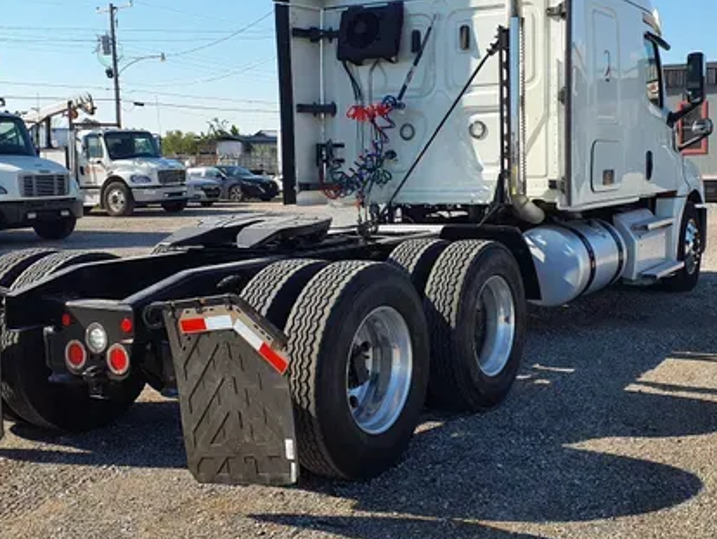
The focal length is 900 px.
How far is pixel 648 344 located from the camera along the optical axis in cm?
734

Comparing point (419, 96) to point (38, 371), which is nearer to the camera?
point (38, 371)

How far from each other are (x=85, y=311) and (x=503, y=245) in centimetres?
302

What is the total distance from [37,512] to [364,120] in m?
4.22

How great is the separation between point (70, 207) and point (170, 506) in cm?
1438

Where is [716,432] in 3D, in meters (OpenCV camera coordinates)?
(1.96, 0.89, 4.90)

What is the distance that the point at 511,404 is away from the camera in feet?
18.2

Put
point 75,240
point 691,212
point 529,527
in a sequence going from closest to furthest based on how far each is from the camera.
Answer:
point 529,527, point 691,212, point 75,240

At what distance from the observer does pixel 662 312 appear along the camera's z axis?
29.1 feet

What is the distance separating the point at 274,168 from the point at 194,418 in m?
51.2

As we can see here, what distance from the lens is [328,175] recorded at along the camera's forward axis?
7.50m

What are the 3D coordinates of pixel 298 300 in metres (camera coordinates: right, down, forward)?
(-0.26, 0.14, 4.03)

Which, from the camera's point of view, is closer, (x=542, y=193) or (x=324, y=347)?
(x=324, y=347)

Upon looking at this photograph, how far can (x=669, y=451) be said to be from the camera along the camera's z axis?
4.58m

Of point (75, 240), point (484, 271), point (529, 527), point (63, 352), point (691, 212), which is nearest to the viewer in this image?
point (529, 527)

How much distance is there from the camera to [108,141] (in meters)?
25.7

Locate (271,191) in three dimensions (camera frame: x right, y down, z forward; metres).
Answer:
(-3.15, -2.84, 32.92)

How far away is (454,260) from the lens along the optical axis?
215 inches

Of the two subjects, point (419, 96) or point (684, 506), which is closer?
point (684, 506)

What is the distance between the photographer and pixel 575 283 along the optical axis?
6.91 metres

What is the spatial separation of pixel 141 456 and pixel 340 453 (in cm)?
136

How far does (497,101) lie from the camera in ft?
22.3

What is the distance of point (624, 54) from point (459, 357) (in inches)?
153
